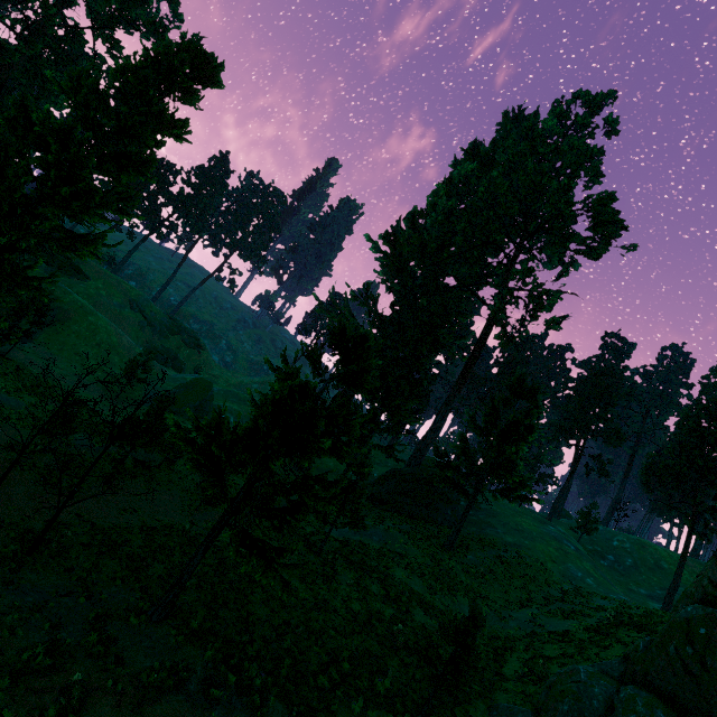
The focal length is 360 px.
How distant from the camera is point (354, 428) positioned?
11.8 metres

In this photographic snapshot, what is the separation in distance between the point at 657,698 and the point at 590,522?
43.1 meters

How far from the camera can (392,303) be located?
1658 inches

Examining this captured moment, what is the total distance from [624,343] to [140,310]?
8594 centimetres

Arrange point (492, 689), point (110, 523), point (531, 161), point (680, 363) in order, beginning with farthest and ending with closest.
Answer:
point (680, 363) > point (531, 161) > point (110, 523) > point (492, 689)

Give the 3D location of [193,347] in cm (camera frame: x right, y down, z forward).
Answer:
(-3054, -197, 6625)

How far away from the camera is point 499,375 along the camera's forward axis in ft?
217

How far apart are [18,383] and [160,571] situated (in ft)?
77.4

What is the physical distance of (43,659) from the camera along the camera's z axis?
8750 millimetres

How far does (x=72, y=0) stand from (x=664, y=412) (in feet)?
361

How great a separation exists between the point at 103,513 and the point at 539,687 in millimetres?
21372

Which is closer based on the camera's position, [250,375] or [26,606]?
[26,606]

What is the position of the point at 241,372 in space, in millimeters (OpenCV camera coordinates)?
(-25166, 3010, 77062)

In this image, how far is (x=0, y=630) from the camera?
932cm

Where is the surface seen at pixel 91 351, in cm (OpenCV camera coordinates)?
(-3130, -85, 4200)

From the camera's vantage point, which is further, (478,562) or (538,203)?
(538,203)

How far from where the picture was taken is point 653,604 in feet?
128

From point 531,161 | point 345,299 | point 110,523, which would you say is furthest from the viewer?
point 345,299

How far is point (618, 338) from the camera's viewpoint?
64.9 m

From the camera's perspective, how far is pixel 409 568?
2239 cm

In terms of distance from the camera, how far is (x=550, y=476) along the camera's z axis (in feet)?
201

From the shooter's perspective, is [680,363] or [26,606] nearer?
[26,606]

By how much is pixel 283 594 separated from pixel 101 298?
5766 cm
